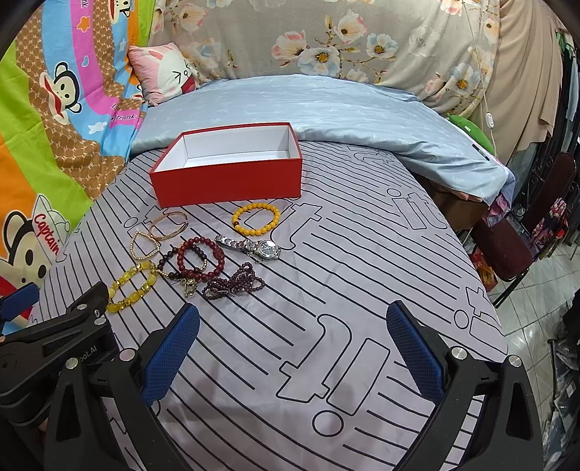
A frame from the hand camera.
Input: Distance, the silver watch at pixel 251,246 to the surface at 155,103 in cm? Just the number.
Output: 95.8
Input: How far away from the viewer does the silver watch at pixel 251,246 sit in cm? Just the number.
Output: 27.1
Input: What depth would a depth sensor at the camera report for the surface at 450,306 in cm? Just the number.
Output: 21.5
